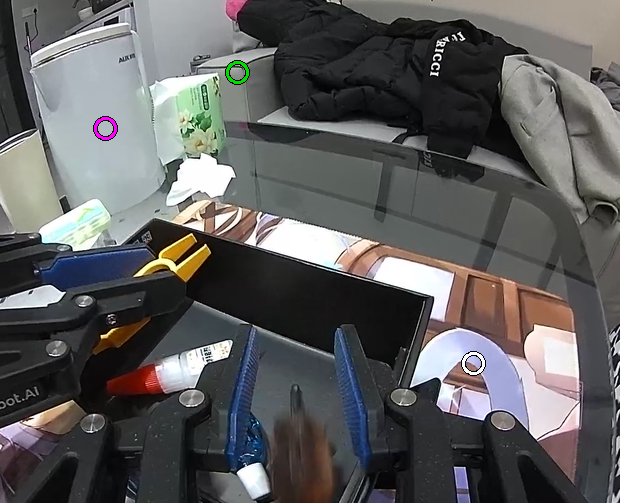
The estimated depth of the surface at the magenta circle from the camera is 30.6 cm.
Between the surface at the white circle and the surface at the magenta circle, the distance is 41.5 cm.
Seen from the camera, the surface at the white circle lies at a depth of 19.5 cm.
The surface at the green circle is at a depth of 77.1 cm.
